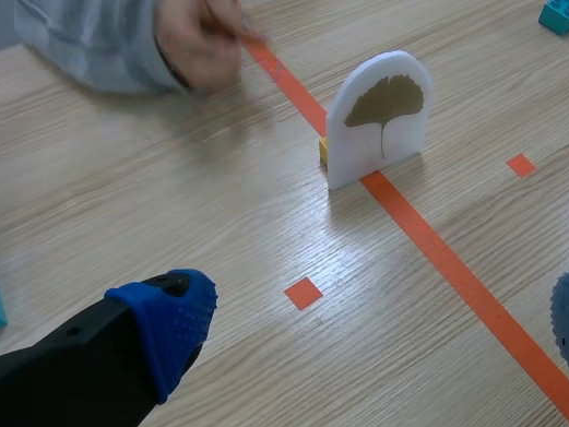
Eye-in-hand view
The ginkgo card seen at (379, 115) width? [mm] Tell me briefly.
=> 83 mm or so.
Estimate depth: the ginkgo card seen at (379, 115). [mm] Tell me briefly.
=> It's roughly 304 mm from the lens.
